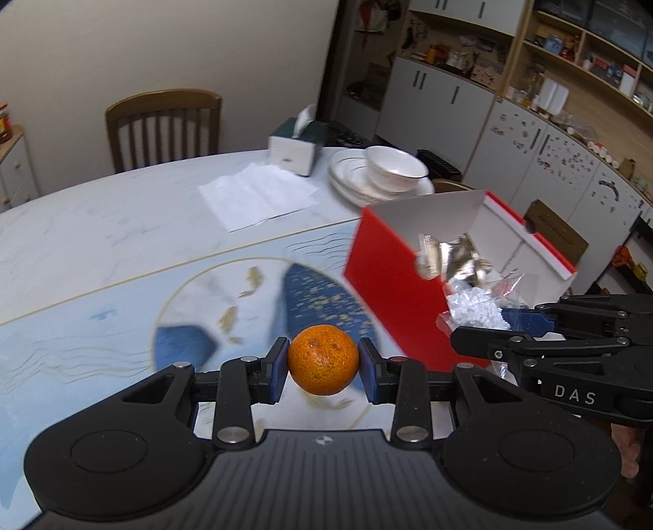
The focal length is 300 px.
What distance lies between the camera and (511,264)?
0.450 metres

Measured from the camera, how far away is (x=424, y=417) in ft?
0.219

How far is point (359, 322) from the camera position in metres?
0.353

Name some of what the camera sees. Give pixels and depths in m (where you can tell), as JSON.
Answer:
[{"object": "bowl", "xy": [391, 166]}, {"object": "blue patterned mat", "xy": [123, 326], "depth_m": 0.284}, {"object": "marble table", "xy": [101, 228], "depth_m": 0.379}, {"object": "bag", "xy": [478, 309], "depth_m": 0.178}, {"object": "tissue box", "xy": [298, 146], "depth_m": 0.532}, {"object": "orange tangerine", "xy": [323, 358], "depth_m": 0.129}]

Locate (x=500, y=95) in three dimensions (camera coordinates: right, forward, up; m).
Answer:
(1.171, 1.530, 1.175)

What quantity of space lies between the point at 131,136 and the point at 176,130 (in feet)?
0.615

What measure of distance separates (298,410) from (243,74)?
4.029ft

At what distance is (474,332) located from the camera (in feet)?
0.522

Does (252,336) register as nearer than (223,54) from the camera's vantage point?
Yes

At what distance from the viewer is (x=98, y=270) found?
32.7 centimetres

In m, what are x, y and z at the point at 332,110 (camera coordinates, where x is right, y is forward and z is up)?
(0.090, 2.942, 1.719)

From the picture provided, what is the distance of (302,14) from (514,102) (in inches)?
56.51

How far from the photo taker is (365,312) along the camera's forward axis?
36.6cm

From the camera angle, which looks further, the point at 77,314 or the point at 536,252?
the point at 536,252

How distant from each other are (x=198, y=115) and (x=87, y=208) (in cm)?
75.6

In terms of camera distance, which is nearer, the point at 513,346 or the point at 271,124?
the point at 513,346

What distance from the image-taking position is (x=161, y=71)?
0.825 meters

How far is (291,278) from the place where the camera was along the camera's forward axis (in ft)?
1.261
